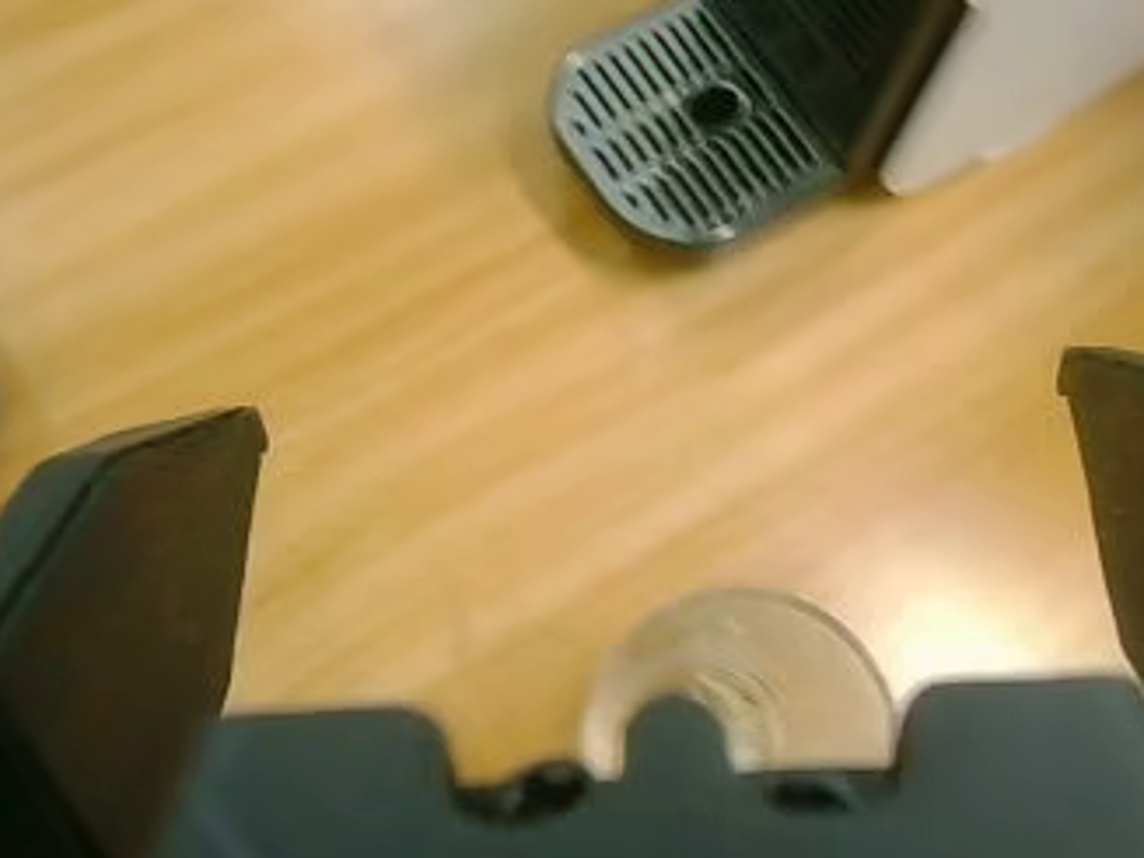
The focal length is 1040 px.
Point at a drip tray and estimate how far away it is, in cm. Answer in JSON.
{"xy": [673, 124], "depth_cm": 34.0}
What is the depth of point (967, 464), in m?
0.346
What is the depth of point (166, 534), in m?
0.100
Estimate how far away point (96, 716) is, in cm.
8.5
